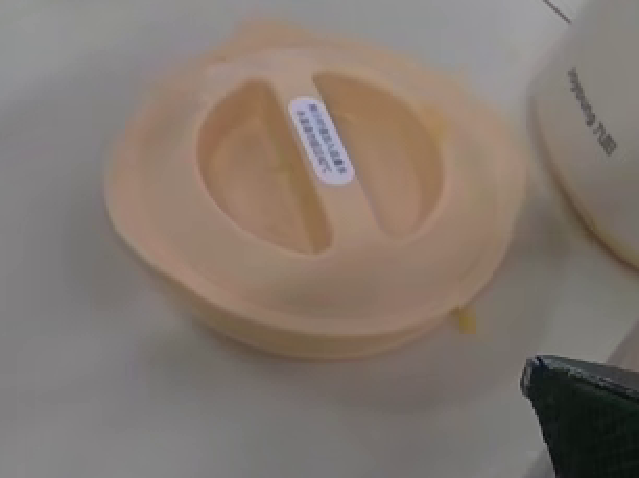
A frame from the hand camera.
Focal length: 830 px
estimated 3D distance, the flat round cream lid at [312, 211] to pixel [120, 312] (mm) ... 69
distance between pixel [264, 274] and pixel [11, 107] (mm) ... 124
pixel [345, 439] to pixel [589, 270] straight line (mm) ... 112
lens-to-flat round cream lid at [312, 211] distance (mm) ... 271
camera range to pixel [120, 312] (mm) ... 256
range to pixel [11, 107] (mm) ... 303
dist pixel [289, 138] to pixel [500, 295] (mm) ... 87
